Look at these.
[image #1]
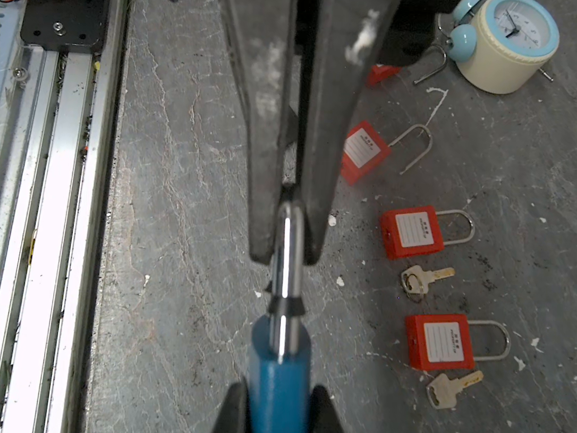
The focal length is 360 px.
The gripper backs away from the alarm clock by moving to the left.
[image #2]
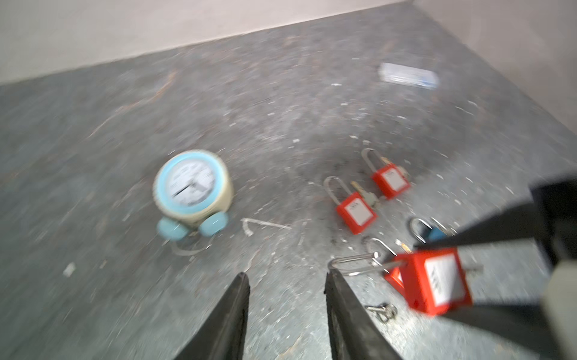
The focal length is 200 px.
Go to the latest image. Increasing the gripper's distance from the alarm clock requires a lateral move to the right.
